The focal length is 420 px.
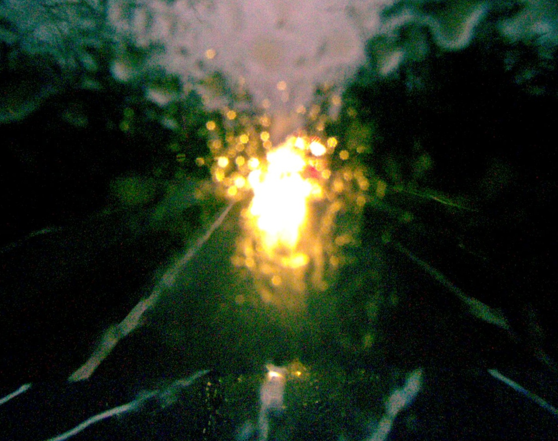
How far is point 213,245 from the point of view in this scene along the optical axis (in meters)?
7.91

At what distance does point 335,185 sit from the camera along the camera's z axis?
21.2 meters

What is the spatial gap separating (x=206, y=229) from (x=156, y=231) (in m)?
1.22

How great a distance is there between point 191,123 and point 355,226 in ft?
133

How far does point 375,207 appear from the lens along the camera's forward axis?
1305 cm

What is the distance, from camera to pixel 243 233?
916 cm

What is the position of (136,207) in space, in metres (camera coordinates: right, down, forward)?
(-5.09, -0.48, 15.04)

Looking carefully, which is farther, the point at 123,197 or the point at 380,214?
the point at 123,197

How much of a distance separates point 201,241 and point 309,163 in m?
43.4

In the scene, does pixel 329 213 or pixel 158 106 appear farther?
pixel 158 106

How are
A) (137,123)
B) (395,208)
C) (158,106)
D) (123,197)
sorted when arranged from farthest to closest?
(158,106), (137,123), (123,197), (395,208)

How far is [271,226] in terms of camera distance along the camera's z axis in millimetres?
9803

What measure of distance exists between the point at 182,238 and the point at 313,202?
6504 mm

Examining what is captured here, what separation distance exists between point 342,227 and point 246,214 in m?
3.35

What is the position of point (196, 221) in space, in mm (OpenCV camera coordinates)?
(-2165, 29, 11085)

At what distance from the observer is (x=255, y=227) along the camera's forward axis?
9795mm

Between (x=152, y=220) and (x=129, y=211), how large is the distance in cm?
275

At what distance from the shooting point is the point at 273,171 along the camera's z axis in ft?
92.0

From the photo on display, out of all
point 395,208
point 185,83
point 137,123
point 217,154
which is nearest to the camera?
point 395,208

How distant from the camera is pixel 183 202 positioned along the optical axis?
1594cm

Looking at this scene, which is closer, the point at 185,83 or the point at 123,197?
the point at 123,197

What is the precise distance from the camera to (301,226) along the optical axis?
974 centimetres

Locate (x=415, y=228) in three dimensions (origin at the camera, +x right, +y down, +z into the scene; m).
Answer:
(3.00, 0.16, 9.41)
